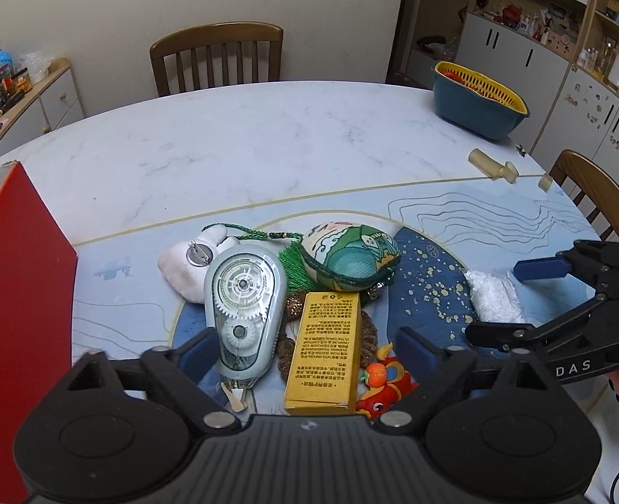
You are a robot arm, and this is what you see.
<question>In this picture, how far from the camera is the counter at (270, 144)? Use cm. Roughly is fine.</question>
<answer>About 33 cm.</answer>
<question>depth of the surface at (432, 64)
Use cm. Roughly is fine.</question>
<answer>About 218 cm.</answer>
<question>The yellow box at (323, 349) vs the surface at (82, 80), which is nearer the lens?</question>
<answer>The yellow box at (323, 349).</answer>
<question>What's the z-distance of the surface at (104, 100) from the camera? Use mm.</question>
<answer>About 830 mm.</answer>
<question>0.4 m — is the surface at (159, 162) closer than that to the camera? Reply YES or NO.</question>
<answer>YES.</answer>
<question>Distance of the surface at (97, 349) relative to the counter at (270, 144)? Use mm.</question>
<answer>About 270 mm.</answer>
